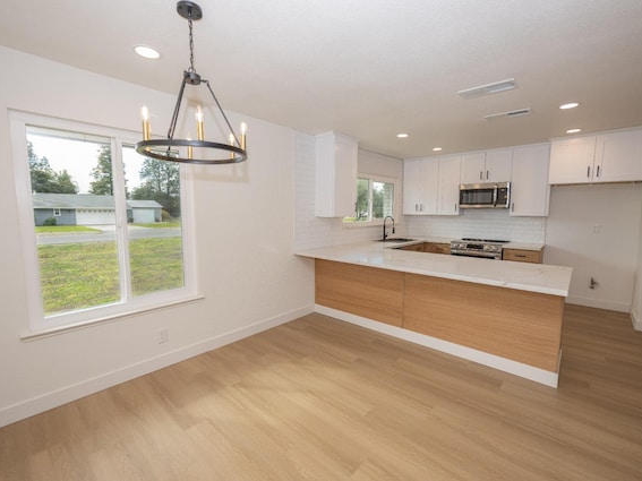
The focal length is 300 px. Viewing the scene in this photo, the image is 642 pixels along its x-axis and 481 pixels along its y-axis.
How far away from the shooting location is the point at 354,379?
2602mm

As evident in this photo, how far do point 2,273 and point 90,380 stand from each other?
1.01 m

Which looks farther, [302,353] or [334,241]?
[334,241]

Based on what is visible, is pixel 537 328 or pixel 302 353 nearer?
pixel 537 328

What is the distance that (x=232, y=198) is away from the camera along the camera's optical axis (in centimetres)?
319

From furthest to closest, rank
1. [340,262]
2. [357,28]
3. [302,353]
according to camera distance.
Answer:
[340,262]
[302,353]
[357,28]

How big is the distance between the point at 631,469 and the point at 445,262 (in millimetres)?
1880

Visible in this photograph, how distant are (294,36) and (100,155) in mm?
1847

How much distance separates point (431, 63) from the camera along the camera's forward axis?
207 cm

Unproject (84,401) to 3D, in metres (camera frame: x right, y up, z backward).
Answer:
(-1.82, -1.23, -2.30)

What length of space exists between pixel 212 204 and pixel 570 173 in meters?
4.62

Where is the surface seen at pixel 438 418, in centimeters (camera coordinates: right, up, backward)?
(84, -126, -211)

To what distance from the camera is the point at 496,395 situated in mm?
2355

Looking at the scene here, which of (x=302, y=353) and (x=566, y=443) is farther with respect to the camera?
(x=302, y=353)

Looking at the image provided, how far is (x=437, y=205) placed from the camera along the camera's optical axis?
5.39 m

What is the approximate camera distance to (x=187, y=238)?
293 centimetres

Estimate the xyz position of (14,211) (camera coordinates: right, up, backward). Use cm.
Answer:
(-207, 20, -203)

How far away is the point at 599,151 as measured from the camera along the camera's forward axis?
12.4 ft

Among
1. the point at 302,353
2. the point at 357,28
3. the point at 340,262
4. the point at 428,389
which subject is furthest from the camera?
the point at 340,262

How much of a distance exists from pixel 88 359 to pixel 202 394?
36.5 inches

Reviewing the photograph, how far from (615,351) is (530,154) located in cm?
278

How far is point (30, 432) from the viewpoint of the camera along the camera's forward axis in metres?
1.98

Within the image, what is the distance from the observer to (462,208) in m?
5.32
